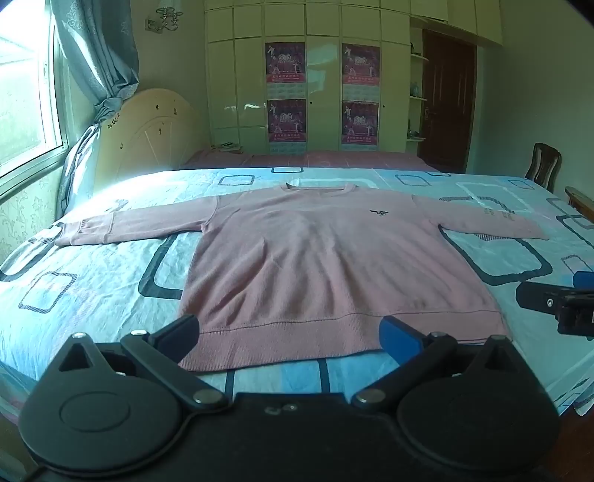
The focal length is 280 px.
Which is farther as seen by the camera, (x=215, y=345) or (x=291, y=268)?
(x=291, y=268)

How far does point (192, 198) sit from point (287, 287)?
0.449 m

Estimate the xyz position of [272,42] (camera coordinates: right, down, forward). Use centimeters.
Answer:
(-18.4, -202.9, 211.4)

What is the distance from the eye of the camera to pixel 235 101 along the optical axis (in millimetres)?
2458

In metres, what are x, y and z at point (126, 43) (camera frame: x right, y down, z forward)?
(-0.768, -0.972, 0.836)

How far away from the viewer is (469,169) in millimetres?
3214

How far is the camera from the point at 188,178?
0.848 m

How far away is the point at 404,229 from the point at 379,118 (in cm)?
251.6

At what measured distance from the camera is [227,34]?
6.686 feet

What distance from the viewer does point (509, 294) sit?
1.166 ft

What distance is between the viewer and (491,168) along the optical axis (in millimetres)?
2719

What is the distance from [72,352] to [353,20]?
3.055 meters

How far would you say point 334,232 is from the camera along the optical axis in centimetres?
53.5

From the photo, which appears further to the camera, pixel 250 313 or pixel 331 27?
pixel 331 27

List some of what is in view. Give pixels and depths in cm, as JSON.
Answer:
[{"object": "pink sweater", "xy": [327, 259], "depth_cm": 45.1}, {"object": "patterned bedsheet", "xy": [92, 296], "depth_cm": 36.2}]

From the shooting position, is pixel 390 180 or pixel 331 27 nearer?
pixel 390 180

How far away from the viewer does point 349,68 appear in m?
2.265

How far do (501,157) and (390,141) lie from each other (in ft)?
4.831
